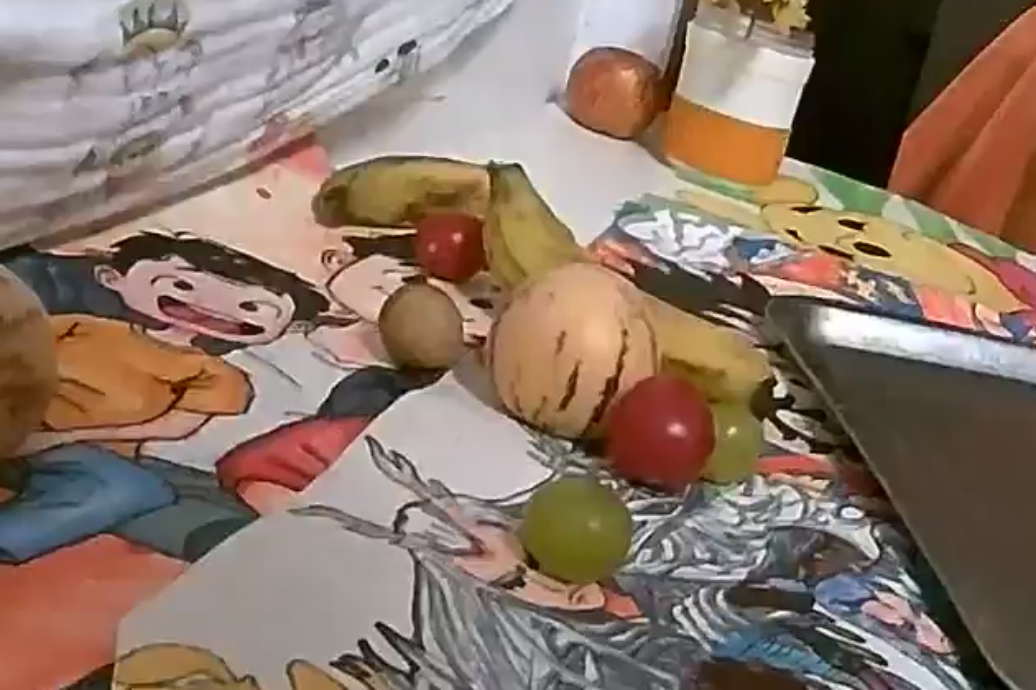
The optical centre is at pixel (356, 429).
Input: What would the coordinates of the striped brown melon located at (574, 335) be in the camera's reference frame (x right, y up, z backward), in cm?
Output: (6.4, 3.6, -34.6)
